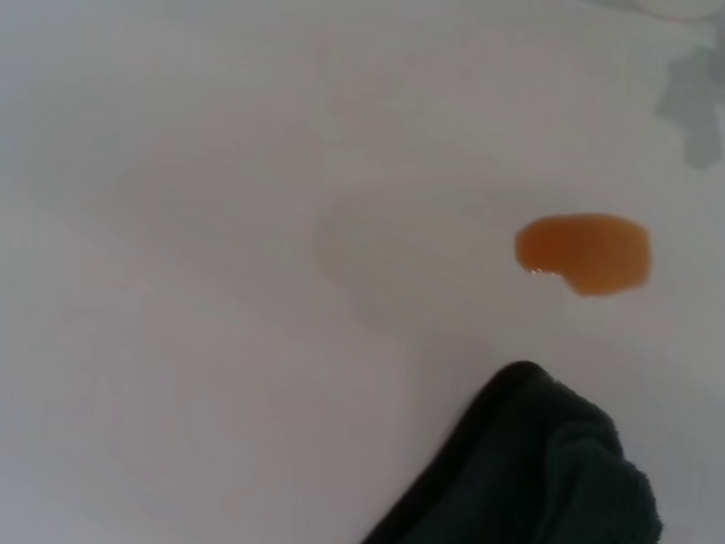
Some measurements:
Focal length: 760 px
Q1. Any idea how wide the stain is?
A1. Maybe 4.8 centimetres.

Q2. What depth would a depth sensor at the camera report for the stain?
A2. Roughly 27.4 centimetres from the viewpoint.

